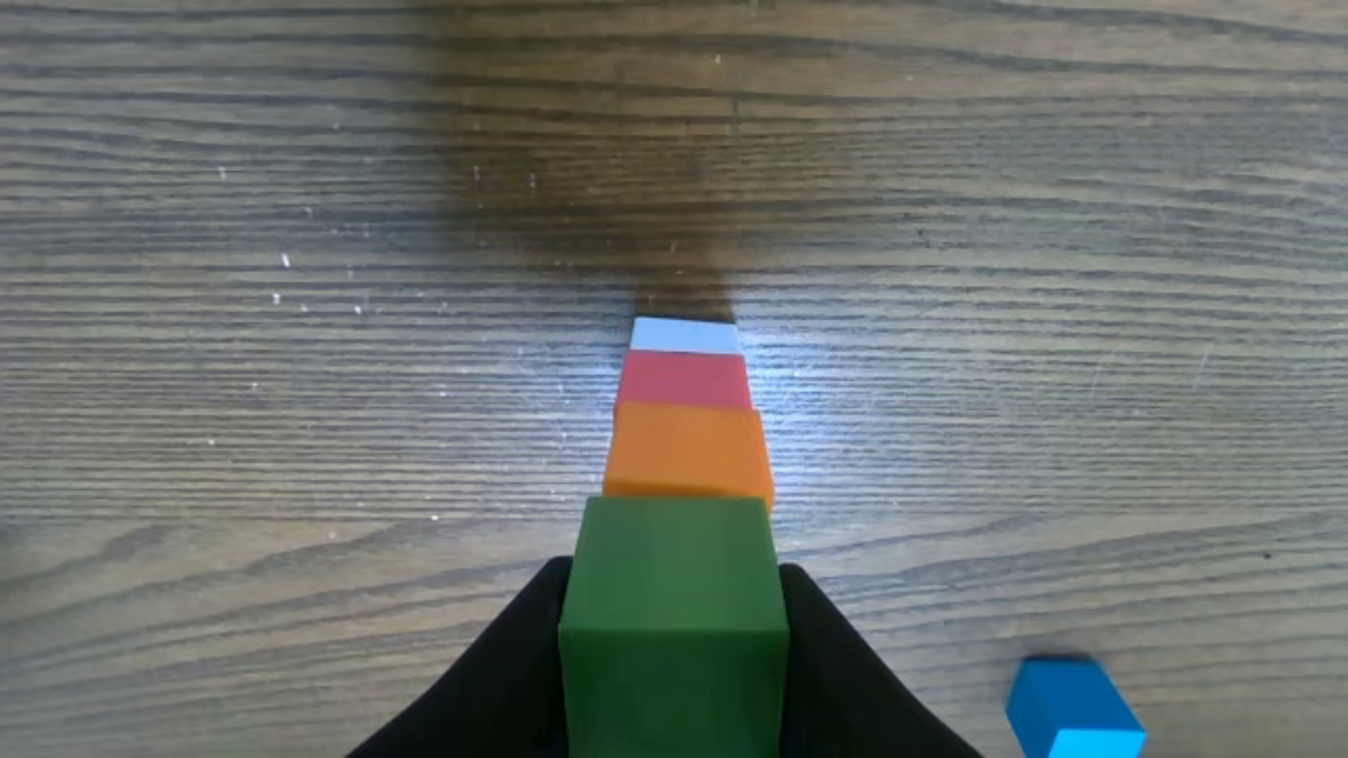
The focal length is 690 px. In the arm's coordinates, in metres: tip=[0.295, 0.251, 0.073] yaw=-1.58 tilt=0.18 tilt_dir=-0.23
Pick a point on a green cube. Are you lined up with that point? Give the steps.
Green cube: at (670, 632)
Going straight down, the gripper lands at: (677, 590)
Error right in the image ≈ 0.000 m
Error up in the image ≈ 0.007 m, ignoring height (the point only appears below the landing spot because of the viewpoint)
Image right, in the arm's axes = (cos(yaw), sin(yaw)) = (cos(-1.58), sin(-1.58)) = (-0.009, -1.000)
Image up, in the arm's axes = (-sin(yaw), cos(yaw)) = (1.000, -0.009)
Move = error right × image right + error up × image up = 0.000 × (-0.009, -1.000) + 0.007 × (1.000, -0.009) = (0.007, 0.000) m
Target = tip + move = (0.295, 0.251) + (0.007, 0.000) = (0.302, 0.251) m
Distance to move = √(0.007² + 0.000²) = 0.007 m
Lined up (within 0.02 m)? 0.007 < 0.02, so yes
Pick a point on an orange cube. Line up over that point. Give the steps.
Orange cube: at (689, 451)
Going straight down, the gripper lands at: (677, 590)
Error right in the image ≈ 0.002 m
Error up in the image ≈ 0.007 m
Image right, in the arm's axes = (cos(yaw), sin(yaw)) = (cos(-1.58), sin(-1.58)) = (-0.009, -1.000)
Image up, in the arm's axes = (-sin(yaw), cos(yaw)) = (1.000, -0.009)
Move = error right × image right + error up × image up = 0.002 × (-0.009, -1.000) + 0.007 × (1.000, -0.009) = (0.007, -0.002) m
Target = tip + move = (0.295, 0.251) + (0.007, -0.002) = (0.302, 0.249) m
Distance to move = √(0.007² + (-0.002)²) = 0.007 m
Lined up before moving (within 0.02 m)? 0.007 < 0.02, so yes
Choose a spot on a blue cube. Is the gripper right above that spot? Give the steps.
Blue cube: at (1075, 723)
Going straight down, the gripper lands at: (677, 590)
Error right in the image ≈ 0.113 m
Error up in the image ≈ -0.112 m
Image right, in the arm's axes = (cos(yaw), sin(yaw)) = (cos(-1.58), sin(-1.58)) = (-0.009, -1.000)
Image up, in the arm's axes = (-sin(yaw), cos(yaw)) = (1.000, -0.009)
Move = error right × image right + error up × image up = 0.113 × (-0.009, -1.000) + (-0.112) × (1.000, -0.009) = (-0.113, -0.112) m
Target = tip + move = (0.295, 0.251) + (-0.113, -0.112) = (0.182, 0.139) m
Distance to move = √((-0.113)² + (-0.112)²) = 0.159 m
Lined up (within 0.02 m)? 0.159 ≥ 0.02, so no
